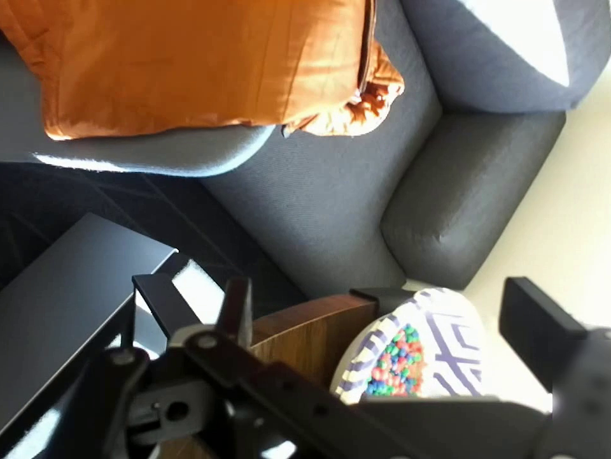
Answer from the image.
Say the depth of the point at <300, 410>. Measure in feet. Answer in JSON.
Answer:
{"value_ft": 0.3}
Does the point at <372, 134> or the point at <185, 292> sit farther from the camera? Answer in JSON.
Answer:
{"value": "point at <372, 134>"}
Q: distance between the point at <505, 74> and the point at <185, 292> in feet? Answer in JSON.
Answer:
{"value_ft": 3.5}
